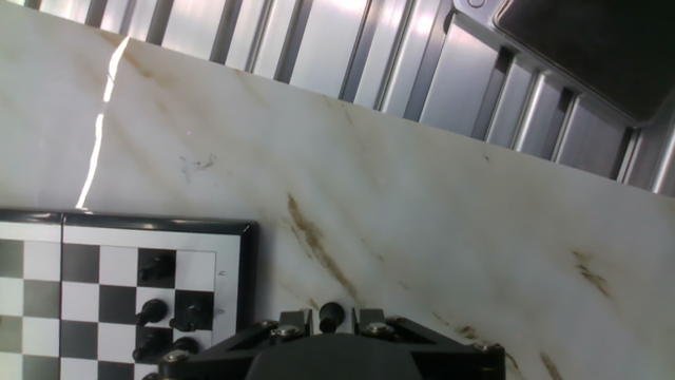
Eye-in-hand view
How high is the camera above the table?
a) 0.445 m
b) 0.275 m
b)
